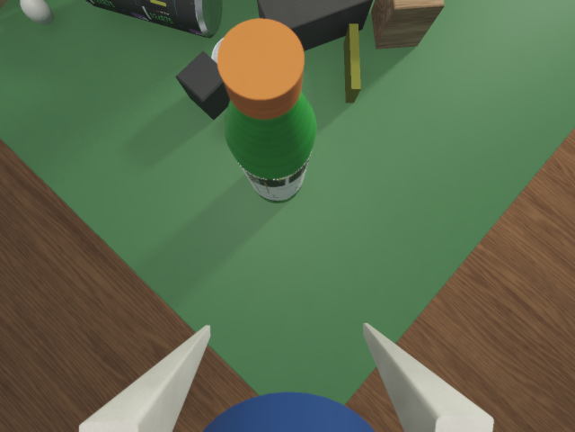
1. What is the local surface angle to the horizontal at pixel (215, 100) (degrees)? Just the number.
90
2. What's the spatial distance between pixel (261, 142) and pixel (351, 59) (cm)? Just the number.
18.7
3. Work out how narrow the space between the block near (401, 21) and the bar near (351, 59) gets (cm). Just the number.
2.5
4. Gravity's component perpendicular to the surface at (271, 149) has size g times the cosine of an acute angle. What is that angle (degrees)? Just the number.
68
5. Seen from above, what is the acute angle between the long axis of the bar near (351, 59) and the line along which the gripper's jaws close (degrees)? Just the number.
90
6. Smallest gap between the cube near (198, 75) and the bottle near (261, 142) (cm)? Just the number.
6.6
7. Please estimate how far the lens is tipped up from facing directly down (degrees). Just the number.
6
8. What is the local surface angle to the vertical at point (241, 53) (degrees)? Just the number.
90
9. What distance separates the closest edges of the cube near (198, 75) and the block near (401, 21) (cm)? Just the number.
16.0
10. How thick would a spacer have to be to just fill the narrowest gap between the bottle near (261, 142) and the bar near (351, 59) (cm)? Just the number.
8.4
